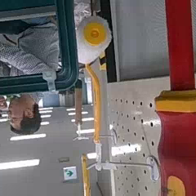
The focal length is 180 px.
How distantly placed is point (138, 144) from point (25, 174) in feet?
10.753

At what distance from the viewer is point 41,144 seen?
3.318m

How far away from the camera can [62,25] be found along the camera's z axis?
11.1 cm

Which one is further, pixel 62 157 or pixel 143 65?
pixel 62 157

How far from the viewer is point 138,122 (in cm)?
31.5

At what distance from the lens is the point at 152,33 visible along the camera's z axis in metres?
0.307

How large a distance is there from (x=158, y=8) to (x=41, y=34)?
1040 mm

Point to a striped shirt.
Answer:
(25,50)

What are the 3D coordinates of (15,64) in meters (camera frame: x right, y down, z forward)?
(-0.457, -0.188, 0.931)

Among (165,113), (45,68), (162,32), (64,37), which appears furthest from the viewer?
(45,68)

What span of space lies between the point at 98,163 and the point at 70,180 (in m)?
3.158

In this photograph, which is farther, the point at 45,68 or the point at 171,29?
the point at 45,68

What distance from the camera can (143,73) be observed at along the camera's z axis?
13.68 inches

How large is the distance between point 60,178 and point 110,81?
3057 millimetres

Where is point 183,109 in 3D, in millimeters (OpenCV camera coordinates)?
(32, 4, 72)

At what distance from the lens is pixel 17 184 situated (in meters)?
2.902

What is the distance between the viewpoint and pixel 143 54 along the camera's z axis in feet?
1.120

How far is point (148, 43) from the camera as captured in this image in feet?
1.057
